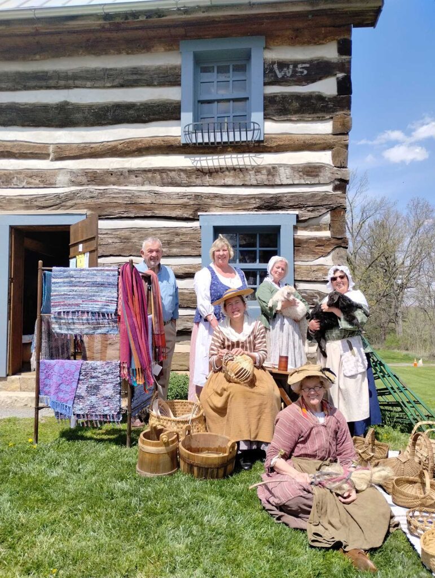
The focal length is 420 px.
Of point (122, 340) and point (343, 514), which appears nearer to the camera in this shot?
point (343, 514)

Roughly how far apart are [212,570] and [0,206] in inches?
232

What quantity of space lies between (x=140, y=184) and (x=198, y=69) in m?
1.90

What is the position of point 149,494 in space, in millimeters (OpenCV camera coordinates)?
(-487, 1478, 3002)

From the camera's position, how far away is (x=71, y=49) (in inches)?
242

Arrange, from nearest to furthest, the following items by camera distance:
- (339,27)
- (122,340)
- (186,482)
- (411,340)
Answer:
(186,482) < (122,340) < (339,27) < (411,340)

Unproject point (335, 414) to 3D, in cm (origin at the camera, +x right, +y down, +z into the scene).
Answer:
(85, 91, 301)

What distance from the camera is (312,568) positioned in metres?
2.25

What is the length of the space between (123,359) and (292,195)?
3.28 metres

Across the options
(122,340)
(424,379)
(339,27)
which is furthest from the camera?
(424,379)

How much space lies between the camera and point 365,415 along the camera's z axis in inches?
157

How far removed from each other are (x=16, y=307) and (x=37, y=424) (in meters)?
2.73

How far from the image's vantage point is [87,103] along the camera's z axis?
617 cm

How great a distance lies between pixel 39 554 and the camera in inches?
91.7

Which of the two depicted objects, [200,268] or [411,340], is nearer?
[200,268]

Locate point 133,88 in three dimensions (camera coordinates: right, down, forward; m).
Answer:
(-1.22, -2.91, 6.07)

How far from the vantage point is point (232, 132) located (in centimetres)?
581

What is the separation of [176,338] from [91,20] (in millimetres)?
4556

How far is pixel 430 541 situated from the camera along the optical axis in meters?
2.36

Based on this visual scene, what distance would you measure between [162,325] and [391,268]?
20.4m

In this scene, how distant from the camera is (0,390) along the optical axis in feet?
19.8

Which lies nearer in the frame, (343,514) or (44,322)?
(343,514)

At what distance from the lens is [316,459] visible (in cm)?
289
